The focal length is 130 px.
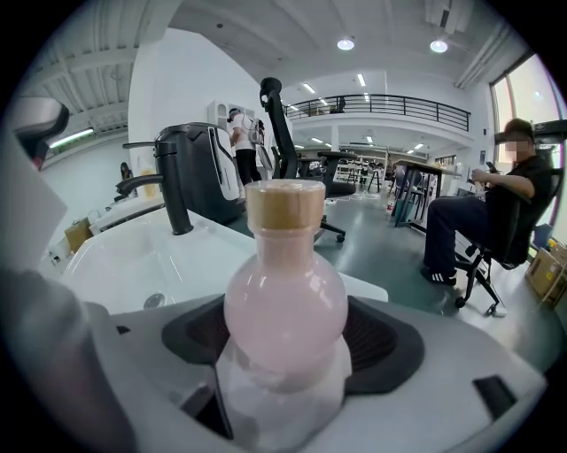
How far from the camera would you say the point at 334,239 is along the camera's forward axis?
3.638 feet

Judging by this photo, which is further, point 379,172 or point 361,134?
point 361,134

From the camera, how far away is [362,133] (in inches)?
175.27

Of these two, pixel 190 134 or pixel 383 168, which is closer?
pixel 190 134

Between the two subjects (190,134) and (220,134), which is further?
(220,134)

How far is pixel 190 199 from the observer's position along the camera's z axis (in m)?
1.016

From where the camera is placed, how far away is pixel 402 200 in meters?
1.362

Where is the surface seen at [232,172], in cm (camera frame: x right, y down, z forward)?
(-58.7, -64.2, 134.2)

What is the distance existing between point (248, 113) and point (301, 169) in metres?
2.382

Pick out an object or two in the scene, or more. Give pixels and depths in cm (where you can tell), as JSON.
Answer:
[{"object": "bottle", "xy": [283, 310], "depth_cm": 5.5}, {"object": "seated person", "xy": [497, 212]}]

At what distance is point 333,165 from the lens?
702 mm

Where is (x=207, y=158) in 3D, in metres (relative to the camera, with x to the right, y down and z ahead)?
(-0.717, -0.657, 1.036)

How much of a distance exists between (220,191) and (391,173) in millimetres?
5742

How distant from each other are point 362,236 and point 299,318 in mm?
1296

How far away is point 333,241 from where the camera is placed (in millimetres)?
1085

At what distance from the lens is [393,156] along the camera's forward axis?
4237 millimetres

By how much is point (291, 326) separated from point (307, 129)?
21.811ft

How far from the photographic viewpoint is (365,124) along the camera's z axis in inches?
143.97
